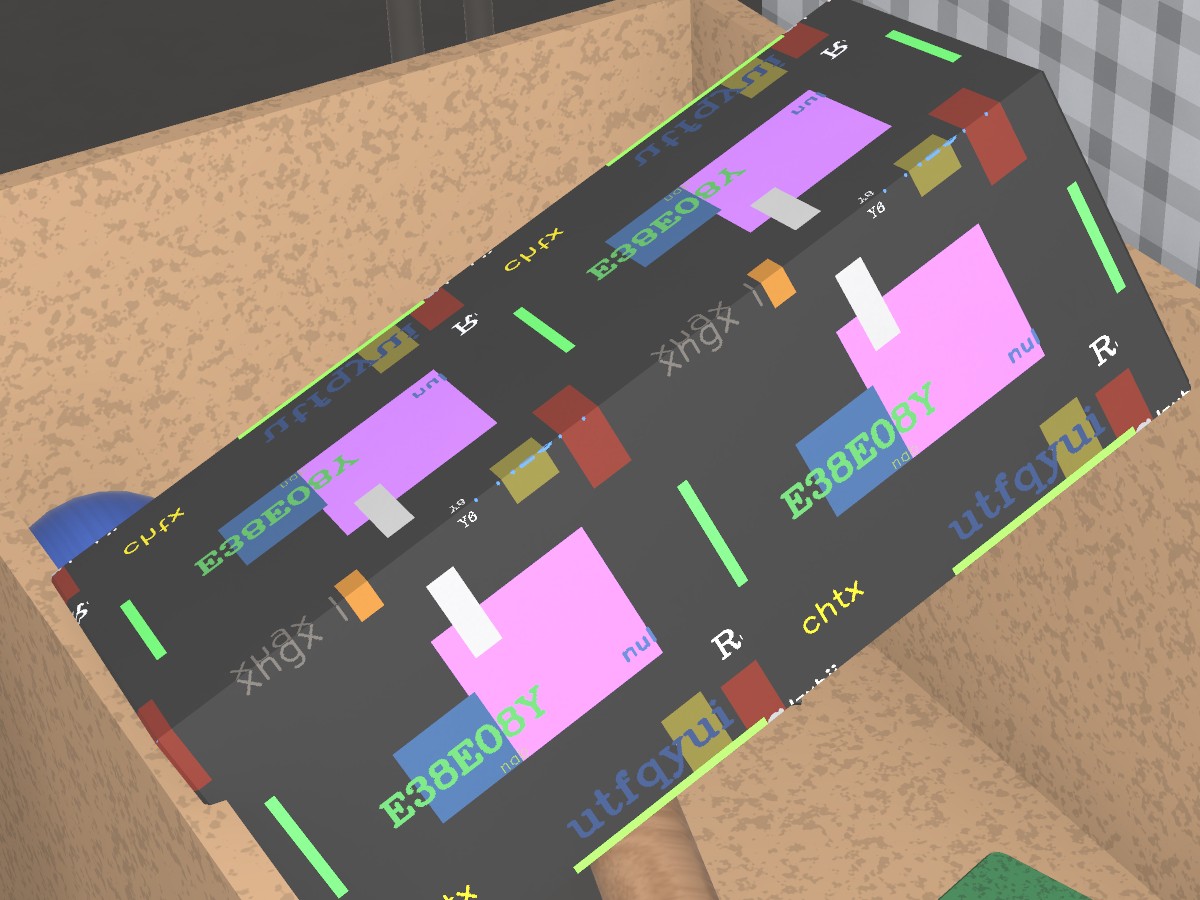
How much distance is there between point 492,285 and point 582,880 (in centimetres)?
18.9

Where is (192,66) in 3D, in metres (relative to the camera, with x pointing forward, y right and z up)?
(2.825, -0.430, 0.404)

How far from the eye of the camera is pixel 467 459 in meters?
0.476

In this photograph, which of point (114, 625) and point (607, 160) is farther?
point (607, 160)

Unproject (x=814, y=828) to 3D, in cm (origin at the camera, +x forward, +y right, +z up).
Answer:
(69.9, 5.6, -9.9)

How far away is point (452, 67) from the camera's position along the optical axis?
0.707 m

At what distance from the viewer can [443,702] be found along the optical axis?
18.72 inches

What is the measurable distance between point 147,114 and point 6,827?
218.2cm

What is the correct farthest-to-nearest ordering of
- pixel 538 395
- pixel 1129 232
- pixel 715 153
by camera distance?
1. pixel 1129 232
2. pixel 715 153
3. pixel 538 395

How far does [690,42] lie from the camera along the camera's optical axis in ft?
2.440

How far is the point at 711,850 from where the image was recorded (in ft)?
2.275

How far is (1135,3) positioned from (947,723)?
0.317 metres

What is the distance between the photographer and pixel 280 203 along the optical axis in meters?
0.699

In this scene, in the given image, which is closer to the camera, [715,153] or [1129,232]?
[715,153]

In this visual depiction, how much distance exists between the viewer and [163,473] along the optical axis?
2.363 ft

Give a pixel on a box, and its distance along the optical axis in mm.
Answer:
(637, 472), 477 mm

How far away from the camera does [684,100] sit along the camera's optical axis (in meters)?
0.752

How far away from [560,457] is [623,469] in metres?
0.013
